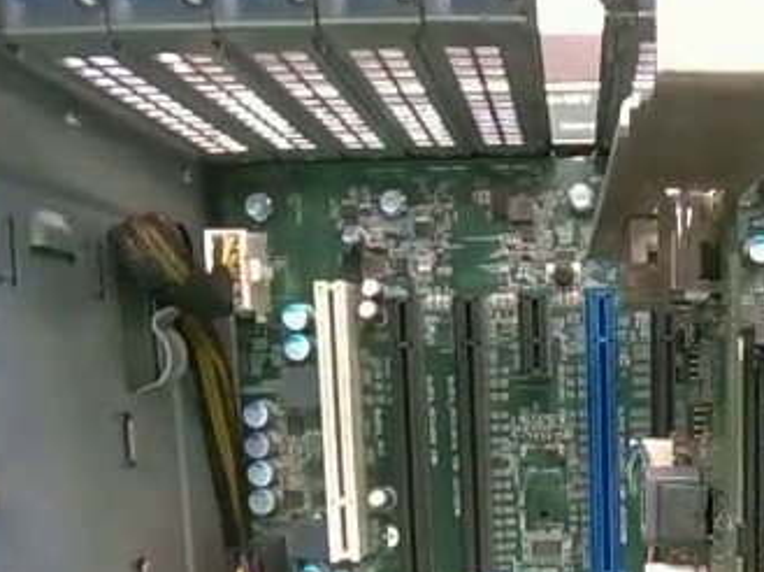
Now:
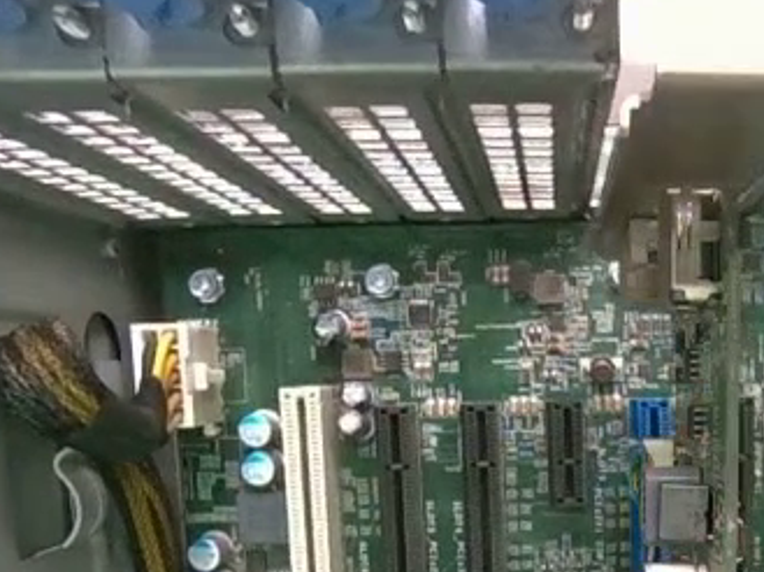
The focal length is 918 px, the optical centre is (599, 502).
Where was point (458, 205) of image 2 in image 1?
[451, 143]
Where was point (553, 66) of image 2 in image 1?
[493, 18]
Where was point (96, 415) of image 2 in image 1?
[186, 278]
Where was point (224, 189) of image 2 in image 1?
[276, 123]
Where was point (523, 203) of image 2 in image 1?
[499, 140]
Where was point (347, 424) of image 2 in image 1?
[365, 311]
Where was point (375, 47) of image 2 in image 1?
[380, 7]
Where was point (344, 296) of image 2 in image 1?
[364, 215]
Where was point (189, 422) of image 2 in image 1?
[246, 304]
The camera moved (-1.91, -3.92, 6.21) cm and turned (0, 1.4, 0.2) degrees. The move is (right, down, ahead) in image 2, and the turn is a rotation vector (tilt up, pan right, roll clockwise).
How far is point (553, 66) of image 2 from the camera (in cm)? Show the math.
In image 1: (493, 18)
Lens distortion: small
Without the rotation = (493, 18) rotated by (0, -1.4, -0.2) degrees = (469, 17)
Parallax in x = 469 - 553 = -84 px
Pixels from centre = 469 - 599 = -130 px
Depth = (focal length * move right - pixels from centre * move ahead) / parallax = (918 * (-1.91) - (-130) * 6.21) / (-84) = (-1753.38 - (-807.3)) / (-84) = -946.08 / (-84) = 11.3 cm
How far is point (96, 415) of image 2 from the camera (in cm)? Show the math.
In image 1: (186, 278)
Lens distortion: small
Without the rotation = (186, 278) rotated by (0, -1.4, -0.2) degrees = (158, 277)
Parallax in y = 277 - 415 = -138 px
Pixels from centre = 277 - 502 = -225 px
Depth = (focal length * move down - pixels from centre * move ahead) / parallax = (918 * (-3.92) - (-225) * 6.21) / (-138) = (-3598.56 - (-1397.25)) / (-138) = -2201.31 / (-138) = 16.0 cm
